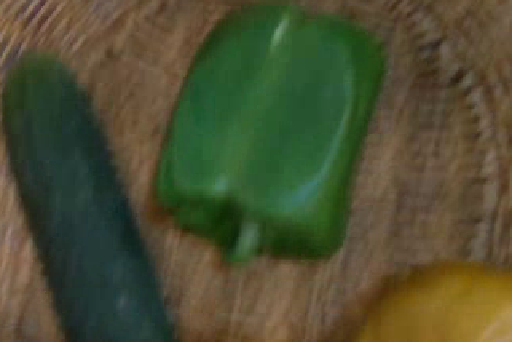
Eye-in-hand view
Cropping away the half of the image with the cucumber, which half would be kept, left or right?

right

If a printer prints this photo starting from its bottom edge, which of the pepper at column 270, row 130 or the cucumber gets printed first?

the cucumber

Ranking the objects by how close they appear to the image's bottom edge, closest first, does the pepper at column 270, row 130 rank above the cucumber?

no

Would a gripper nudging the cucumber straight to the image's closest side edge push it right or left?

left

